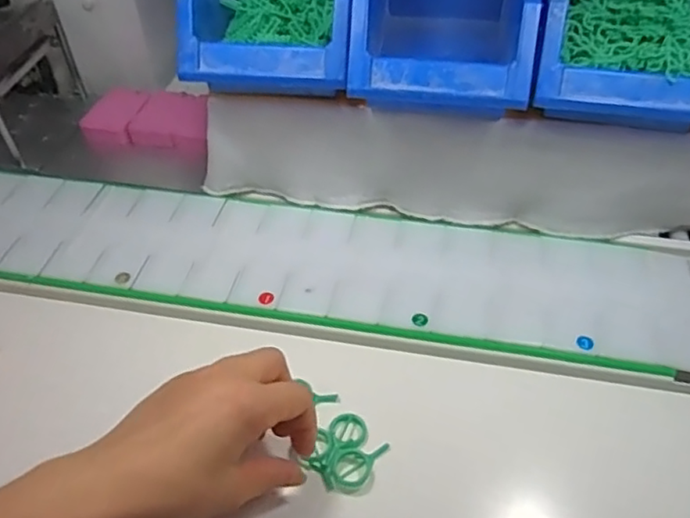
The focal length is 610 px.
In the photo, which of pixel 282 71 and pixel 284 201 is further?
pixel 284 201

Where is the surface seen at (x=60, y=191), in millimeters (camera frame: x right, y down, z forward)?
(-254, -59, 555)

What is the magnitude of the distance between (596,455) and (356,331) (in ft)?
1.131

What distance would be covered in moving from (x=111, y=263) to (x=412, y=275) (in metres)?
0.236

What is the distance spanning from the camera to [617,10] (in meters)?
0.432

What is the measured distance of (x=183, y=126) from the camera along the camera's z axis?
2.027 feet

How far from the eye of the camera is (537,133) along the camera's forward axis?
1.517ft

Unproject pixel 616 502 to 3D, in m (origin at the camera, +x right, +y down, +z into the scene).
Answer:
(0.278, 0.250, 0.616)

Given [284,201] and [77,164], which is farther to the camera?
[77,164]

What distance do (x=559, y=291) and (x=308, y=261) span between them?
0.625 feet

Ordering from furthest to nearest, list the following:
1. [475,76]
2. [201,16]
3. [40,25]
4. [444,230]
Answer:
[40,25] > [444,230] > [201,16] > [475,76]

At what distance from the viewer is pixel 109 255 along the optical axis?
49.3 cm

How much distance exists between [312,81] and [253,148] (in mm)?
99

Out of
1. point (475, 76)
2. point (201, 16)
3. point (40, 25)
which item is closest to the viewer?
point (475, 76)

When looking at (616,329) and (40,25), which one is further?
(40,25)

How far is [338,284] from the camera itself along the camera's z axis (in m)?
0.465

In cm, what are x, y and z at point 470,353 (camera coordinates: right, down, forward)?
(8.9, 6.7, 43.2)

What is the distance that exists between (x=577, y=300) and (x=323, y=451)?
0.215m

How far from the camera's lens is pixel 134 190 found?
1.835ft

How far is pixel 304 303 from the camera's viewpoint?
45.8 cm

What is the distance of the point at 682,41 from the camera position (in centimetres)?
41.8

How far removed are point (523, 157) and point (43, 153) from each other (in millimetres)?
451

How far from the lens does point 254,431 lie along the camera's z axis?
302mm
